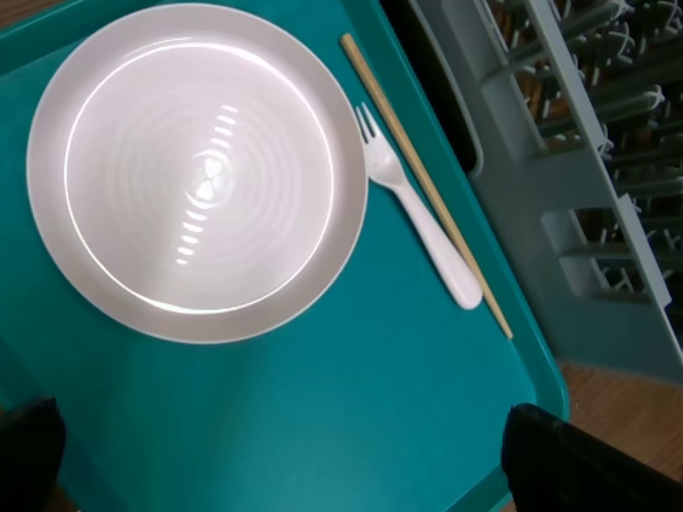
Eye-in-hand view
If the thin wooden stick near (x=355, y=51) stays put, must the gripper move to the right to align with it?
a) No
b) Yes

b

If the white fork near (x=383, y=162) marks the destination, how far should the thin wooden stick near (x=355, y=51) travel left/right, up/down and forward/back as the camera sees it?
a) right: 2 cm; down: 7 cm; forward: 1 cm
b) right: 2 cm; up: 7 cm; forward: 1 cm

a

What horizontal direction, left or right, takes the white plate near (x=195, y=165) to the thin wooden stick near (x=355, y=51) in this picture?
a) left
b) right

b

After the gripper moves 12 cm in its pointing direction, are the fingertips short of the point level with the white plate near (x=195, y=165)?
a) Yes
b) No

a

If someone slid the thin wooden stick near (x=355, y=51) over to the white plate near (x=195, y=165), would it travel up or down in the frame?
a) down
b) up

a

